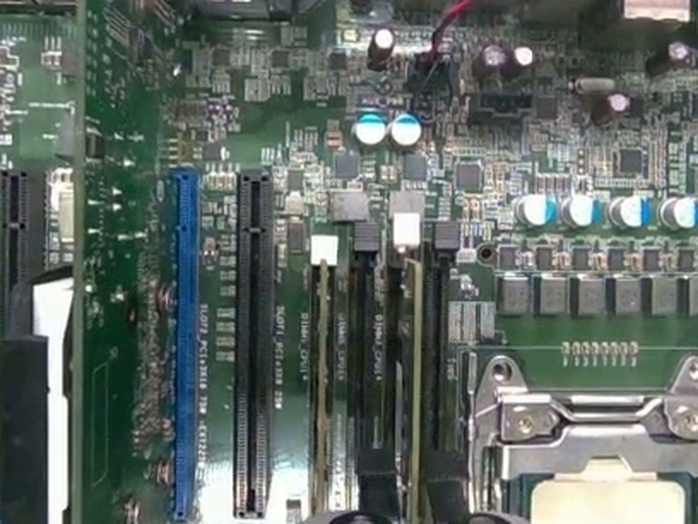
<question>distance from the green motherboard at (640, 141) to the spot at pixel (296, 363)?</question>
<answer>about 4.5 inches</answer>
<question>Work out how far the green motherboard at (640, 141) is from the camera's viewpoint.</question>
<answer>about 7.3 inches</answer>
<question>Distance from the spot at pixel (218, 238) to the spot at pixel (189, 322)?</question>
<answer>about 0.9 inches</answer>
<question>is the spot at pixel (189, 322) closer than 14 inches to the camera</question>
<answer>yes</answer>
<question>I want to know how far the spot at pixel (664, 89) is from the camera.</question>
<answer>about 7.3 inches</answer>
<question>Could you estimate how far the spot at pixel (218, 238) is from the camera?</question>
<answer>about 7.3 inches</answer>
